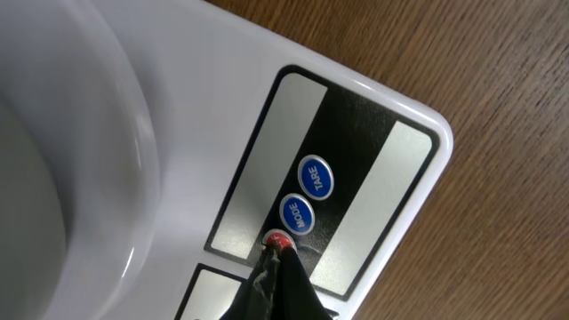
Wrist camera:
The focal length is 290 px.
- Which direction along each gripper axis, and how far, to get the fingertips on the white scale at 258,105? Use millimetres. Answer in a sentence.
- In the end effector's own frame, reaching the white scale at 258,105 takes a move of 7 millimetres left, 49 millimetres up and 15 millimetres forward.
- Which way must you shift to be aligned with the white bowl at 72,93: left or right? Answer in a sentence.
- Relative to my fingers, the white bowl at 72,93 is on my left.
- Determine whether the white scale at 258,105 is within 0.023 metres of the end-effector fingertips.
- No
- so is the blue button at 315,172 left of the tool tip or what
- No
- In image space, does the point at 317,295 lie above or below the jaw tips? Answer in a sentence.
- In the frame, the point at 317,295 is below the jaw tips.
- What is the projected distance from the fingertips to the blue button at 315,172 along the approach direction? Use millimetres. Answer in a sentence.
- The remaining forward travel before the fingers are even with the blue button at 315,172 is 11 millimetres.
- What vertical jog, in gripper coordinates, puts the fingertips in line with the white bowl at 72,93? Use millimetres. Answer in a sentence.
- The TCP, moving up or down in the end effector's frame to center on the white bowl at 72,93, needs to go 55 millimetres up.
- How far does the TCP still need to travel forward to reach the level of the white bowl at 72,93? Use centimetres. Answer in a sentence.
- Counting only the direction the gripper points, the white bowl at 72,93 is ahead of the jaw tips by 0.5 centimetres.
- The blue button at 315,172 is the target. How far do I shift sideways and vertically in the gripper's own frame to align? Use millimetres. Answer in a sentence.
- The sideways and vertical offset from the gripper's axis to the blue button at 315,172 is 11 millimetres right and 28 millimetres up.
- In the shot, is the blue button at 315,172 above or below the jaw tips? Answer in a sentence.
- The blue button at 315,172 appears above the jaw tips in the shot.
